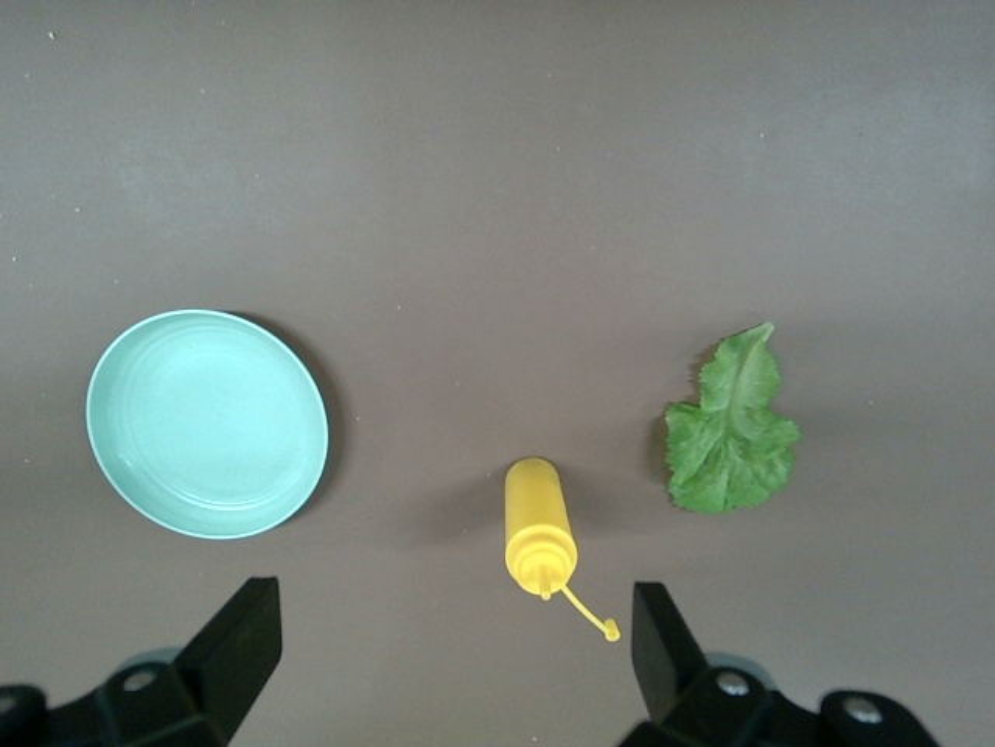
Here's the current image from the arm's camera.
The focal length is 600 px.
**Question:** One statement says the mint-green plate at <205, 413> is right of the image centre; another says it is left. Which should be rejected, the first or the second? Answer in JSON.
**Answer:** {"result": "the first"}

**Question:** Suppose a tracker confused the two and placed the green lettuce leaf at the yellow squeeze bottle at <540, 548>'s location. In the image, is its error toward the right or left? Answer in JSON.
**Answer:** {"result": "left"}

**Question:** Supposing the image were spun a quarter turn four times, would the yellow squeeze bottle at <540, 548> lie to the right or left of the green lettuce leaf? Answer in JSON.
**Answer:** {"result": "left"}

